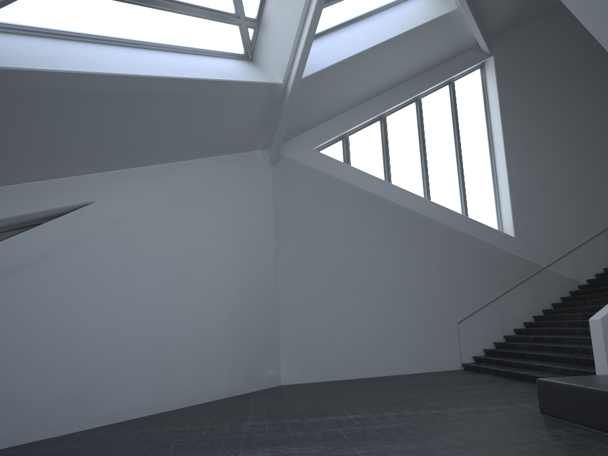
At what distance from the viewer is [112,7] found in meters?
9.67

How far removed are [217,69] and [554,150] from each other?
12.1 metres

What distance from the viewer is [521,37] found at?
63.8ft

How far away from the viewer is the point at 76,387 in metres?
9.11

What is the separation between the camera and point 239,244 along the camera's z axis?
13.7 m

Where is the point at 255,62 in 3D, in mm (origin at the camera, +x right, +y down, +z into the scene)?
(-1149, -3921, 13985)

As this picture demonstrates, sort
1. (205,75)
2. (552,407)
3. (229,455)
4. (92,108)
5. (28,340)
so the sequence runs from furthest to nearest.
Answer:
(205,75)
(92,108)
(28,340)
(552,407)
(229,455)

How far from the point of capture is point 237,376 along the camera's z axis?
42.7 feet

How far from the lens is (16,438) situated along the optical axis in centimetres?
812

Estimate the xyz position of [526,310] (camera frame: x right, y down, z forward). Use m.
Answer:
(6.56, 2.42, 17.61)

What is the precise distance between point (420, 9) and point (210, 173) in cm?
776

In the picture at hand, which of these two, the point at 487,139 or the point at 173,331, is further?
the point at 487,139

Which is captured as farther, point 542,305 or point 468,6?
point 542,305

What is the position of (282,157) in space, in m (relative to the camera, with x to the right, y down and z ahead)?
(-0.58, -1.87, 15.68)

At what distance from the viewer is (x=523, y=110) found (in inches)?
745

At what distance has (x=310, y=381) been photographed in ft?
48.9

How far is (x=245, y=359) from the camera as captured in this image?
525 inches

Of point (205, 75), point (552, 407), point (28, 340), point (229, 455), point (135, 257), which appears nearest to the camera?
point (229, 455)

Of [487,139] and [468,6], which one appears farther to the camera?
[487,139]

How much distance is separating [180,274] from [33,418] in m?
3.95

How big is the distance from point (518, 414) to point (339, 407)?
2.98m

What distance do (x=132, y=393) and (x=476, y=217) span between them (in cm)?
1200

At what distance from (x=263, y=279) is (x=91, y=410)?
587 centimetres
